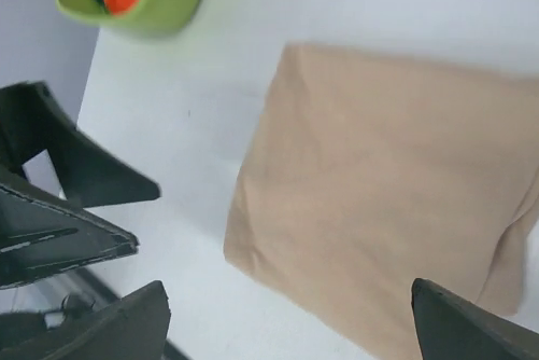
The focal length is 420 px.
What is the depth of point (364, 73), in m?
0.37
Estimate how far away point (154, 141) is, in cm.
56.5
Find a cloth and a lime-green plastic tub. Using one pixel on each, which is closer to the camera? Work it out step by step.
Cloth: at (393, 170), depth ~ 35.1 cm
Lime-green plastic tub: at (168, 2), depth ~ 48.6 cm
Comparison: 35.1 < 48.6
Closer: cloth
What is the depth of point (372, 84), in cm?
36.7
